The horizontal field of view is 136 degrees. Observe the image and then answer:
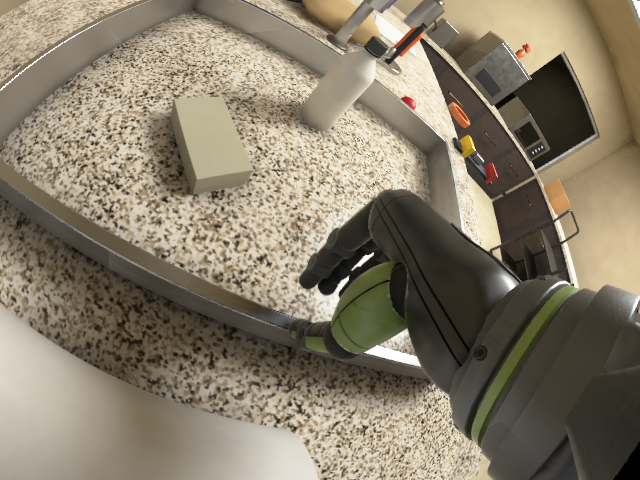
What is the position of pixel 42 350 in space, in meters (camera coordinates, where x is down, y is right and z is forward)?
(0.056, -0.142, 0.076)

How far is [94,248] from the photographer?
139 millimetres

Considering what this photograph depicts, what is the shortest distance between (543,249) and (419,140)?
3.208m

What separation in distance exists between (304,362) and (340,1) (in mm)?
860

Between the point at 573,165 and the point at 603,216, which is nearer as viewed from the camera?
the point at 603,216

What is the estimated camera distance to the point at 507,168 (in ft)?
10.192

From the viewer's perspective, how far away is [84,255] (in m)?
0.163

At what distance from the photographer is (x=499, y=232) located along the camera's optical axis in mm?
3327

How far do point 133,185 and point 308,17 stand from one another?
71.6 centimetres

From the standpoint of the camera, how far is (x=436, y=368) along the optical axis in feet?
0.233

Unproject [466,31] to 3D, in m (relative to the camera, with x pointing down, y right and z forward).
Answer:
(-2.643, 1.857, 2.326)

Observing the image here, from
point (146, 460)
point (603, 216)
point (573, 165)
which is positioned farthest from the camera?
point (573, 165)

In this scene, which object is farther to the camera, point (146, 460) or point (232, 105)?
point (232, 105)

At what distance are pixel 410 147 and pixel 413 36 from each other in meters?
0.432

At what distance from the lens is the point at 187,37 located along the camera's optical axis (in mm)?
313

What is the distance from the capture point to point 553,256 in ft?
7.607

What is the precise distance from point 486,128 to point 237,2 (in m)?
3.423

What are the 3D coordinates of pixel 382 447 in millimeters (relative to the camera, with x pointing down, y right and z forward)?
(237, 72, 238)

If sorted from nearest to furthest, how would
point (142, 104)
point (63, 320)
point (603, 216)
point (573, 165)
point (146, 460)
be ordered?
point (146, 460) → point (63, 320) → point (142, 104) → point (603, 216) → point (573, 165)

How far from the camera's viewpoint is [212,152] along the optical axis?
236 mm

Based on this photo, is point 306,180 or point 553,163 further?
point 553,163

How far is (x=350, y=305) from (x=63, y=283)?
222 mm

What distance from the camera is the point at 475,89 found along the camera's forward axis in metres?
2.364
